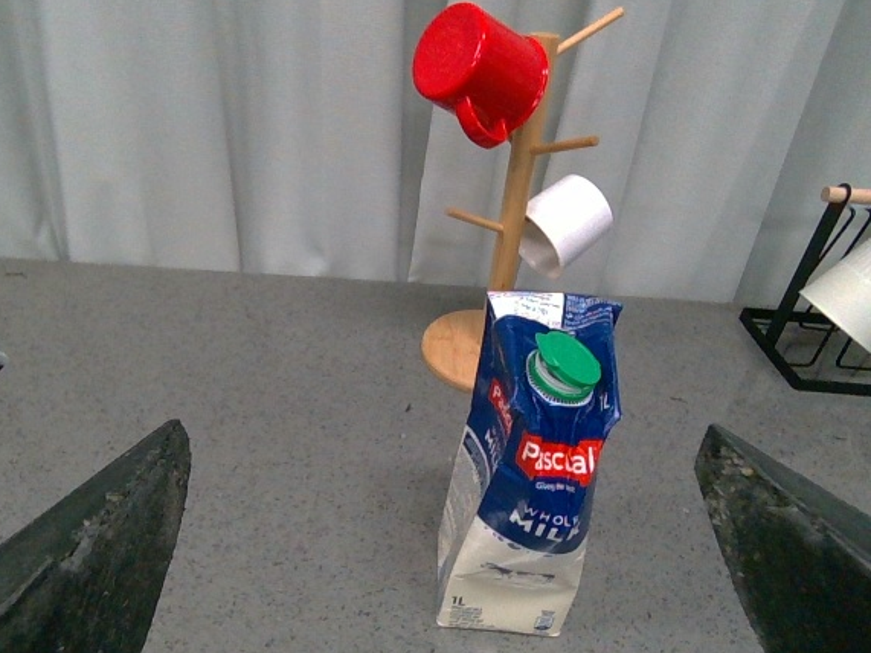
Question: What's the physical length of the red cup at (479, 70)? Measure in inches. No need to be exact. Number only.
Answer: 4

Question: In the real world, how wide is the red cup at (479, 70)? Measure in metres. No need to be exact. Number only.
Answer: 0.06

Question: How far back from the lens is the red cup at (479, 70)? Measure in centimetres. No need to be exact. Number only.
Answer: 39

